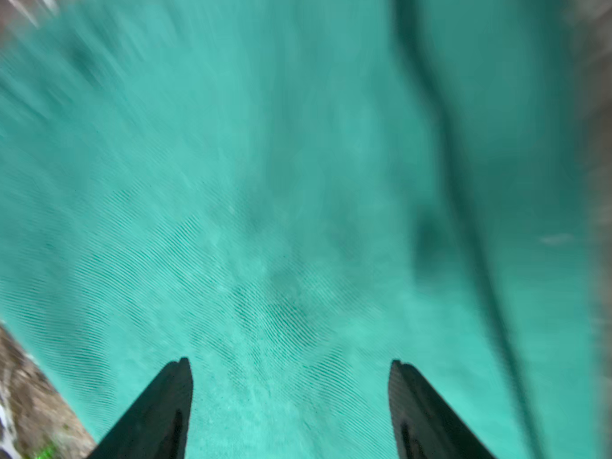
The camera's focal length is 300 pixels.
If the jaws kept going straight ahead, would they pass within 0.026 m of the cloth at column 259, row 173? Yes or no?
no
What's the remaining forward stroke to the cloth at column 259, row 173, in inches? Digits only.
2.0
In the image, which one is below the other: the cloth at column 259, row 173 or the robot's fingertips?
the robot's fingertips
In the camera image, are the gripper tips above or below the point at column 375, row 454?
above
